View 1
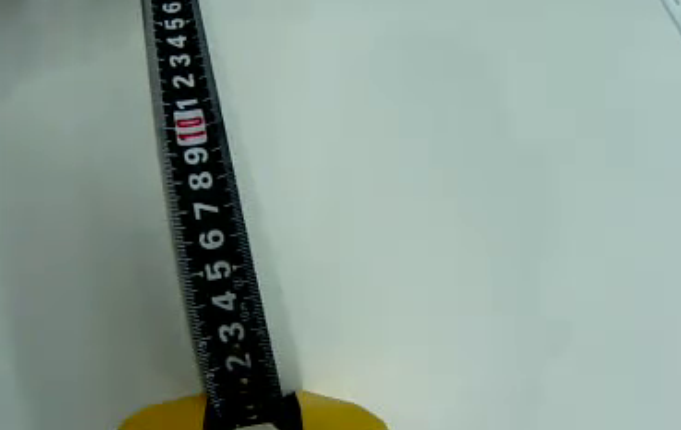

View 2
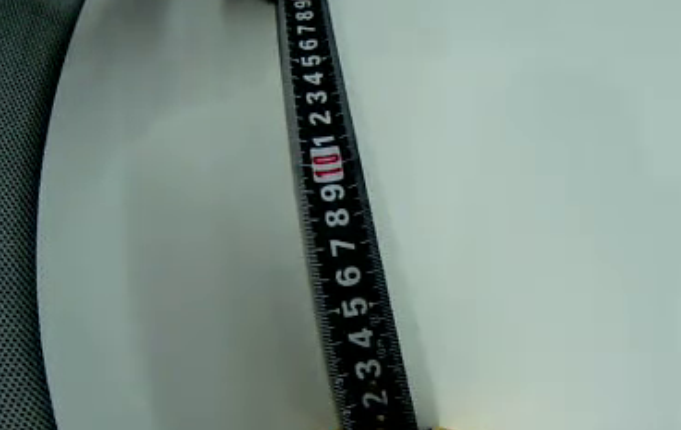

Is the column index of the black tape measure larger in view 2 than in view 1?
Yes
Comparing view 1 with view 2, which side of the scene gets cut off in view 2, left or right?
Right
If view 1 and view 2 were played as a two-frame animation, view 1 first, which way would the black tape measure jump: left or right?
Right
